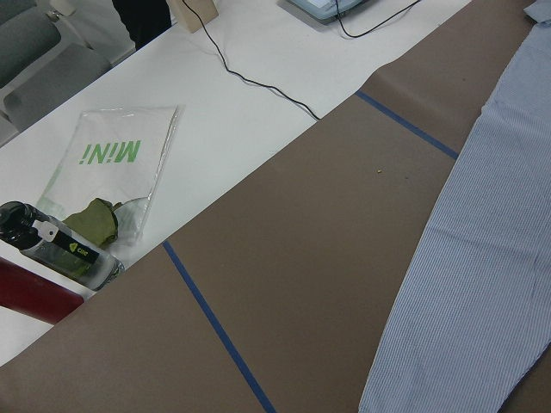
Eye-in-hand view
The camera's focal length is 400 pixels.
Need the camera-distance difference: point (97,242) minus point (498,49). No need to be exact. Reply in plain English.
The gap is 100mm.
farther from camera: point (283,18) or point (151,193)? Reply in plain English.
Point (283,18) is farther.
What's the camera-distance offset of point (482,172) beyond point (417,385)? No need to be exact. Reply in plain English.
Estimated 105mm.
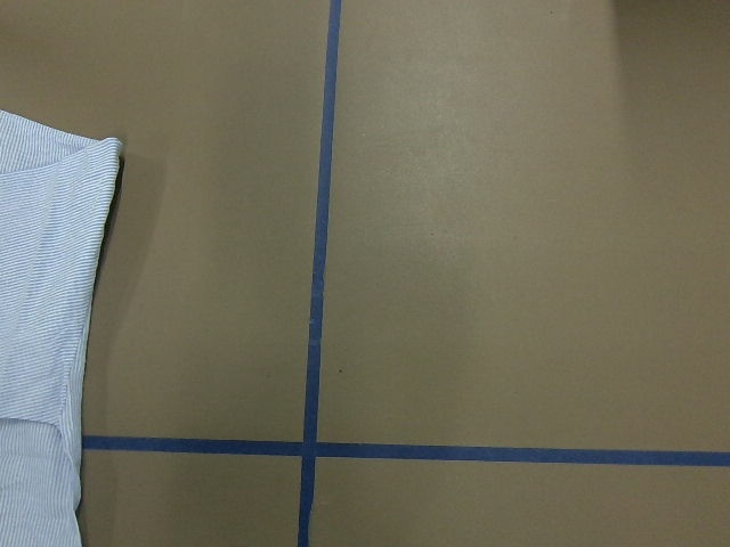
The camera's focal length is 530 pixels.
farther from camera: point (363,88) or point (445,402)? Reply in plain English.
Point (363,88) is farther.
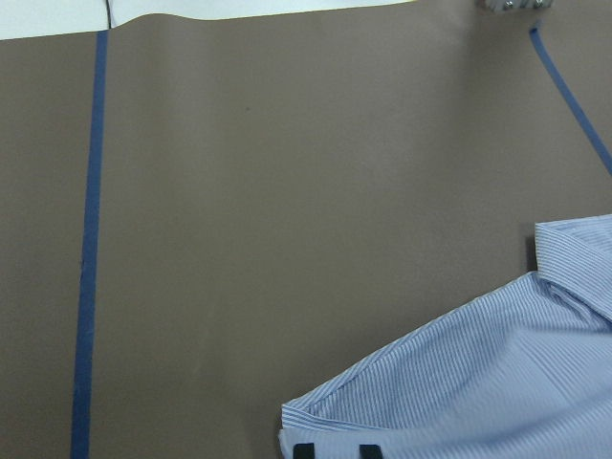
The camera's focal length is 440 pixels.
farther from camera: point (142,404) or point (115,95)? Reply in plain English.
Point (115,95) is farther.
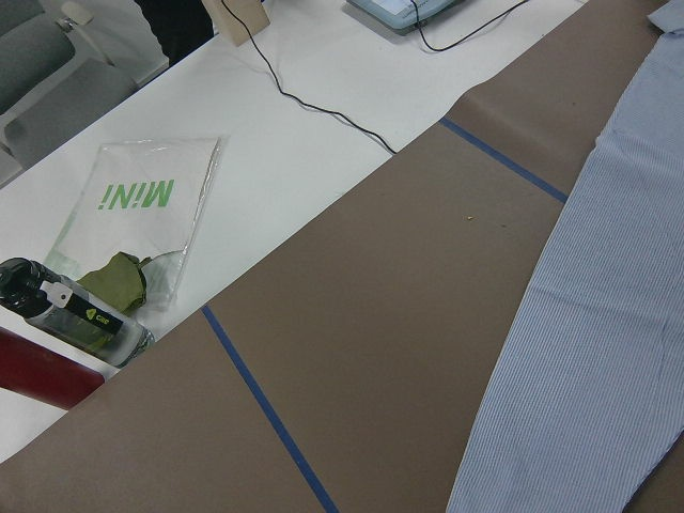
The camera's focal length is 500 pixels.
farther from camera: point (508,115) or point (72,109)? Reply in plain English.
Point (72,109) is farther.
